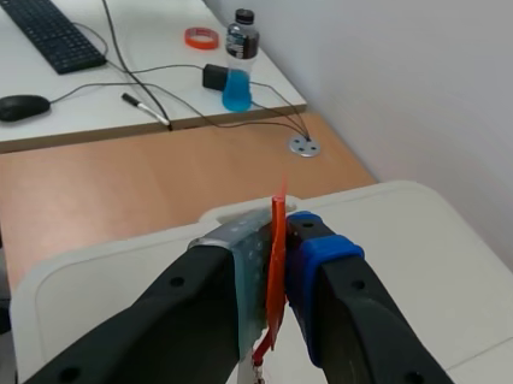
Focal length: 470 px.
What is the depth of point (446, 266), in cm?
59.7
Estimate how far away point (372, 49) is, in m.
0.948
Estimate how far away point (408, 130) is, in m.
0.916
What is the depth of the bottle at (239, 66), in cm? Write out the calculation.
Actual span ≈ 22.9 cm
Edge pixels: (234, 111), (246, 9)
Span in the image = √((246 - 234)² + (111 - 9)²) = 103 px
Depth = focal length · actual span / span in the image = 470 · 22.9 / 103 = 104.5 cm
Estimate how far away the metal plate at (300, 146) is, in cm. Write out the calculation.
Actual span ≈ 7.4 cm
Edge pixels: (289, 141), (319, 152)
Span in the image = √((319 - 289)² + (152 - 141)²) = 32 px
Depth = focal length · actual span / span in the image = 470 · 7.4 / 32 = 108.7 cm
